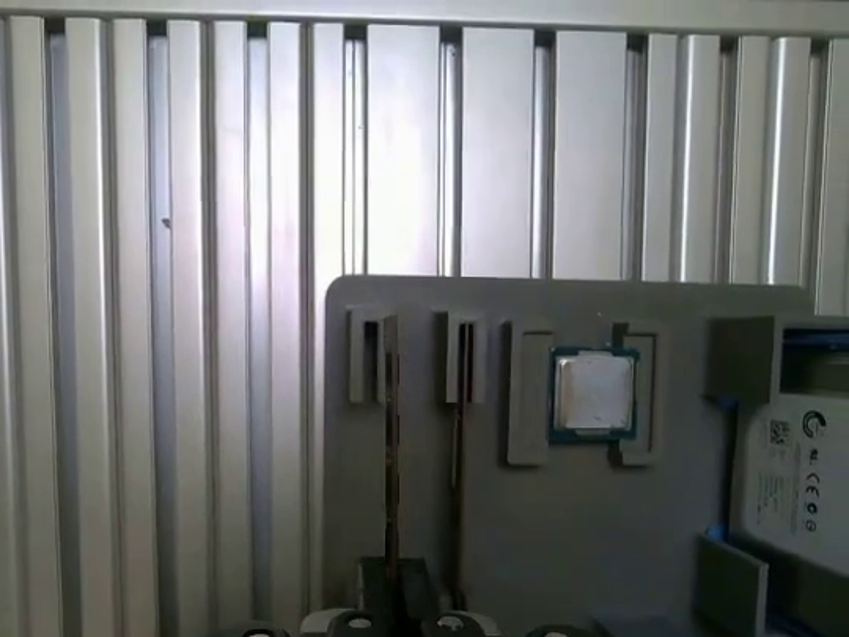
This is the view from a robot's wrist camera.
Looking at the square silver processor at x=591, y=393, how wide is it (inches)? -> Looks like 1.3 inches.
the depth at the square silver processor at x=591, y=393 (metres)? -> 0.243 metres.
